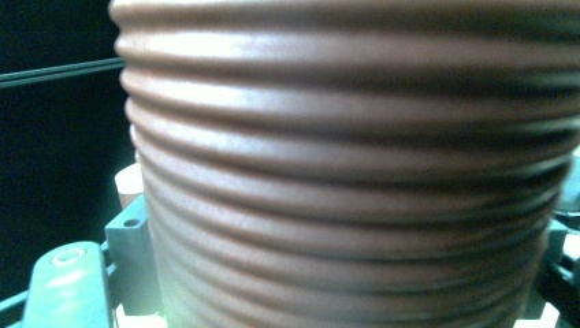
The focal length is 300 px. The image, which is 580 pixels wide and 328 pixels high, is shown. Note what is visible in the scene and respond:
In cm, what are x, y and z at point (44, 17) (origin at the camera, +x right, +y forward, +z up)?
(-83.4, 100.7, 50.5)

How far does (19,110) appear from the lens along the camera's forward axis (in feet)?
3.157

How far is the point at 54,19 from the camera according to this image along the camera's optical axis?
102.8cm

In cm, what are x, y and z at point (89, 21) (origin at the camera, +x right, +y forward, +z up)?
(-75.3, 111.3, 54.4)

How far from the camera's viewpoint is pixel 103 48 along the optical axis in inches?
45.42

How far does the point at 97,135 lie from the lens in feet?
3.718

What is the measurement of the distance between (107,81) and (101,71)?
1.53 inches

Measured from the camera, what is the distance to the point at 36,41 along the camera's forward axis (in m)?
0.993

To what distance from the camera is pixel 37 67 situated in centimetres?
99.8

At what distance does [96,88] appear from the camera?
1137 mm

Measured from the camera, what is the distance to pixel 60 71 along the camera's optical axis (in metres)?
1.047

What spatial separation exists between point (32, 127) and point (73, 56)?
0.295 m

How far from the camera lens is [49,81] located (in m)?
1.027

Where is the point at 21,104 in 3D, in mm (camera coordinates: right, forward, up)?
(-876, 965, 198)
